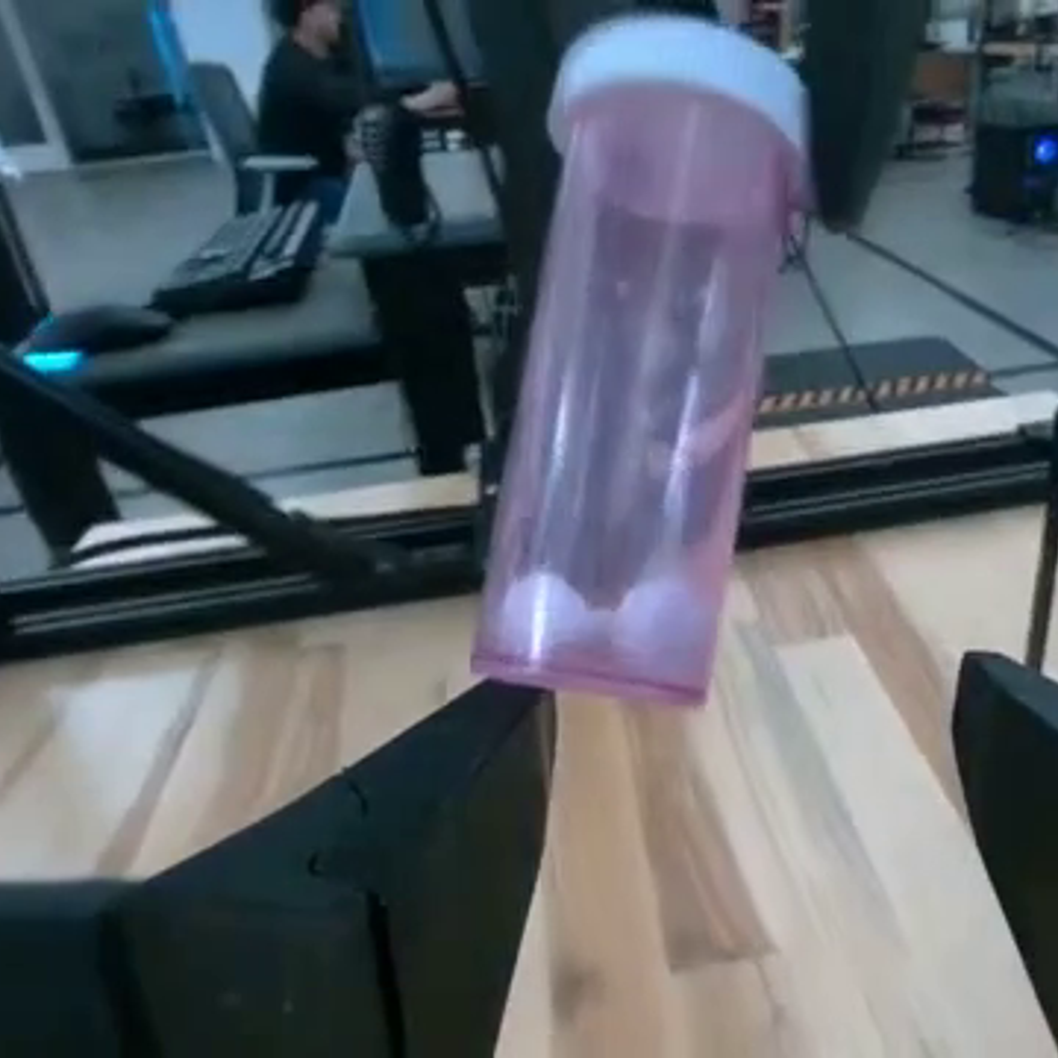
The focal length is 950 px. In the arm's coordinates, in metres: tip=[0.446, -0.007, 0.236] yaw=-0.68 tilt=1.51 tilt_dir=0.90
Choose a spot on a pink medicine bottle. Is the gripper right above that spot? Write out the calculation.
Pink medicine bottle: at (633, 386)
Where the gripper would land: (764, 694)
Offset right in the image ≈ -0.010 m
Offset up in the image ≈ -0.007 m (as if seen from straight overhead; perspective puts the point's pixel above the landing spot)
Image right, in the arm's axes = (cos(yaw), sin(yaw)) = (cos(-0.68), sin(-0.68)) = (0.778, -0.629)
Image up, in the arm's axes = (-sin(yaw), cos(yaw)) = (0.629, 0.778)
Move = offset right × image right + offset up × image up = -0.010 × (0.778, -0.629) + (-0.007) × (0.629, 0.778) = (-0.012, 0.001) m
Target = tip + move = (0.446, -0.007) + (-0.012, 0.001) = (0.434, -0.006) m
Length of the move = √((-0.012)² + 0.001²) = 0.012 m
Lined up (within 0.02 m)? 0.012 < 0.02, so yes
